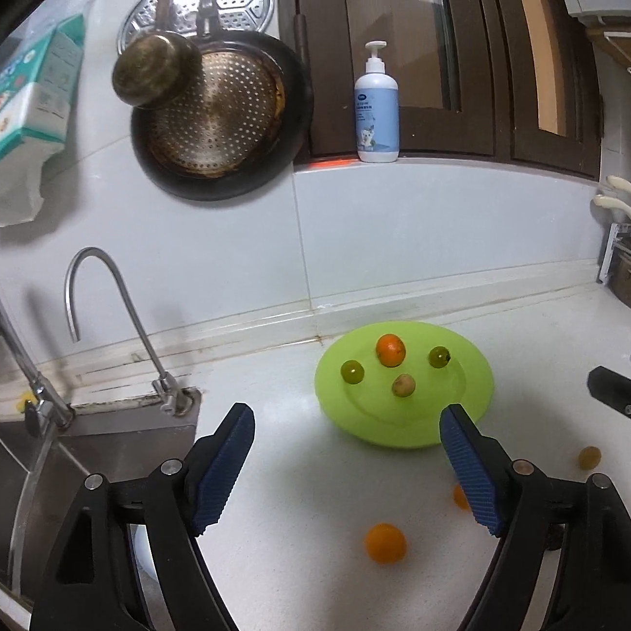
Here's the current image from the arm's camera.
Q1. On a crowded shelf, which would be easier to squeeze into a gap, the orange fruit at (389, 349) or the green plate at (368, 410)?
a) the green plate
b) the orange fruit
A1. b

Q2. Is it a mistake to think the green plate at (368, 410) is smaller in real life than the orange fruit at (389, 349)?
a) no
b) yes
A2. b

